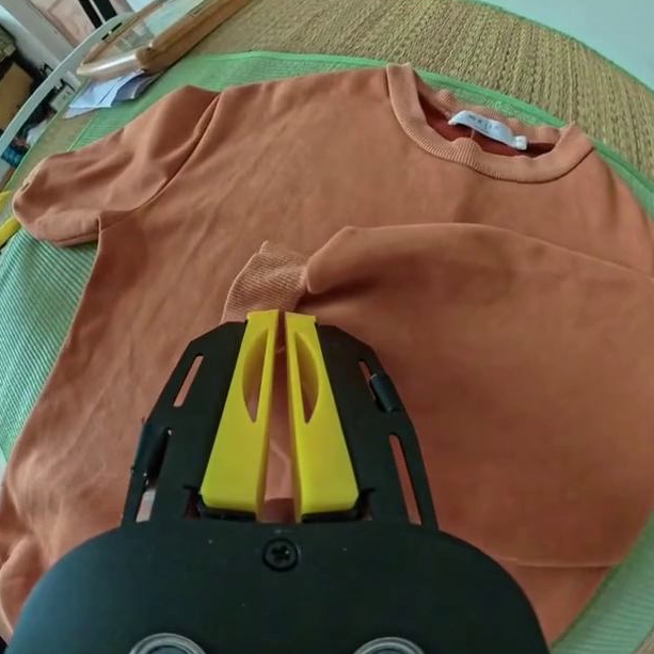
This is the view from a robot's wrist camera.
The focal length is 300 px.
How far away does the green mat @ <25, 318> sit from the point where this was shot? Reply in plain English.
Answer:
I'd say 30.0 centimetres.
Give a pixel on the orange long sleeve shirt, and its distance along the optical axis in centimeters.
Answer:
<427, 230>, 20.0 centimetres
